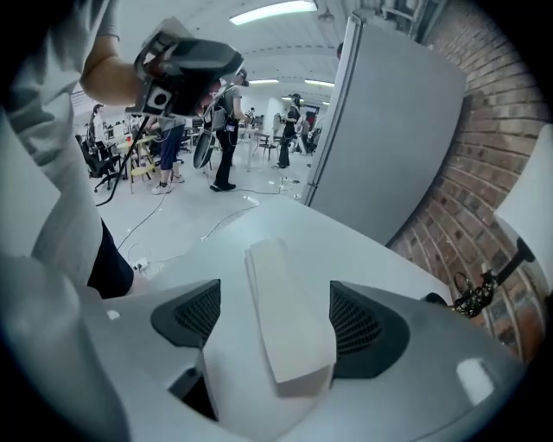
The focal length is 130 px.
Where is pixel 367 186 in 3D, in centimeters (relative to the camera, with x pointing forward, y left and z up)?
(52.2, -43.1, 14.8)

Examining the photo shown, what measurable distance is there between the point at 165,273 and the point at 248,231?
0.154 m

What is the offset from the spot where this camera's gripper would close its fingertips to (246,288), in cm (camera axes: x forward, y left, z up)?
(5.4, 3.1, -4.2)

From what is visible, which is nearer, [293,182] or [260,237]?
[260,237]

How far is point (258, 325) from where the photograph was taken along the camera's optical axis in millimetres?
126

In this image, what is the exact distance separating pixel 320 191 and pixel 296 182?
1.893 metres

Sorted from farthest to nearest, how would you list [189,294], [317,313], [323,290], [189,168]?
[189,168] → [323,290] → [317,313] → [189,294]

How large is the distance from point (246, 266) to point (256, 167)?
2.762m

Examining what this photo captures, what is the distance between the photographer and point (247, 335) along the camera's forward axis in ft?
0.378

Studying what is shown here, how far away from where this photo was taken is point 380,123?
363 mm

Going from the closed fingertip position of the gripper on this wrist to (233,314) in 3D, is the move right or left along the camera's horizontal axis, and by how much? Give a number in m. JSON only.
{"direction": "left", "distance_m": 0.043}

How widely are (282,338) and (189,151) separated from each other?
4364mm

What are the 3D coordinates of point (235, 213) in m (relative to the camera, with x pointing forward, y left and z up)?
(1.478, 0.464, 0.057)

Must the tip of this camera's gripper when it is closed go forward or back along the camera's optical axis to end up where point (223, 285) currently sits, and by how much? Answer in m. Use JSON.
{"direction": "forward", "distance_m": 0.050}

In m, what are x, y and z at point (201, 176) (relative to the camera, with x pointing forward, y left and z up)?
(2.027, 1.276, 0.731)

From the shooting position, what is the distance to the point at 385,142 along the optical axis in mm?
392

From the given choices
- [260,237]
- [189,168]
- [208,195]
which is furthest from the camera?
[189,168]

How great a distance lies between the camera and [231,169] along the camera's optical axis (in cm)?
240.4

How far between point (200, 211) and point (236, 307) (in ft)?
4.975

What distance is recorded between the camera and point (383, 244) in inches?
23.91

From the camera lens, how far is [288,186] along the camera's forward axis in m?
2.257

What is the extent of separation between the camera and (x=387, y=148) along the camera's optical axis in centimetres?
40.0

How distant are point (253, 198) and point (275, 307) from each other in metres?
1.694

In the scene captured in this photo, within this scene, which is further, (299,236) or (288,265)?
(299,236)

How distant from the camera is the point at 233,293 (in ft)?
0.499

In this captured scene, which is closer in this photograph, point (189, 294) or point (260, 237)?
point (189, 294)

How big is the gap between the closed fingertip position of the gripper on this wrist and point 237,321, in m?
0.080
